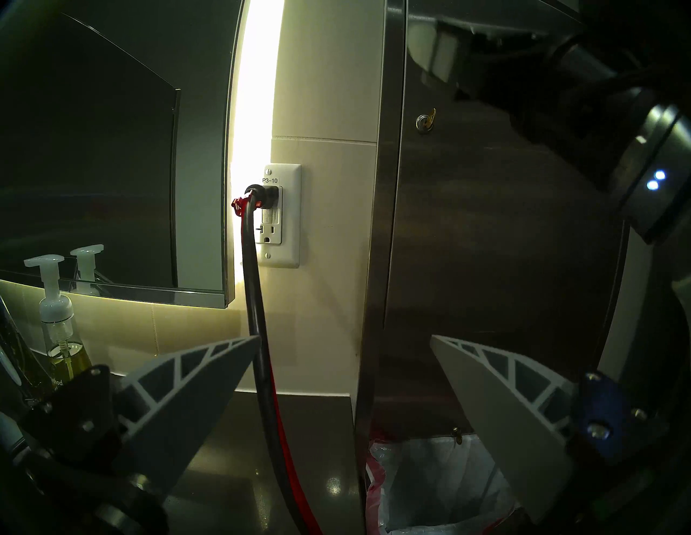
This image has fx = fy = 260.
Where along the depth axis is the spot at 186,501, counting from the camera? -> Depth: 20.1 centimeters.
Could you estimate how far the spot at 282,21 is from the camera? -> 26.3 centimeters or so.
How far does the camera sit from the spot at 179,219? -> It's roughly 25.1 centimeters from the lens.
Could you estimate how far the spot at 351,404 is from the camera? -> Somewhere near 34.8 centimeters.
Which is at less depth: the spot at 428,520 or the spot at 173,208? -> Going with the spot at 173,208.
